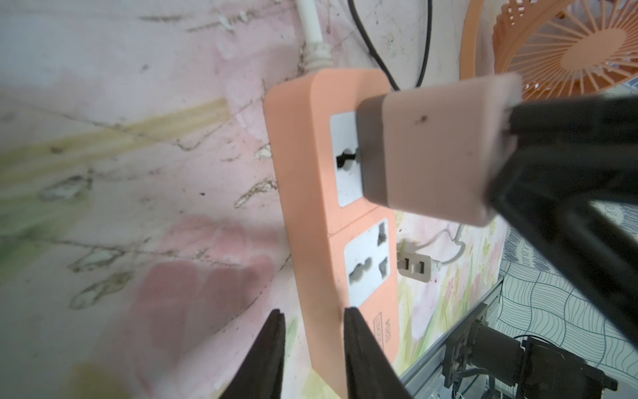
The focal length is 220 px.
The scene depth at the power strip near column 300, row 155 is 9 cm.
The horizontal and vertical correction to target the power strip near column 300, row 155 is 1 cm left and 6 cm up.
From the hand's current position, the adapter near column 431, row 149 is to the right.
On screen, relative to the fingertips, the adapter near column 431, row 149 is higher.
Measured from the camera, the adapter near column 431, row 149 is 7 cm away.
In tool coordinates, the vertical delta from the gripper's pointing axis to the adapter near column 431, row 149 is 7 cm up.
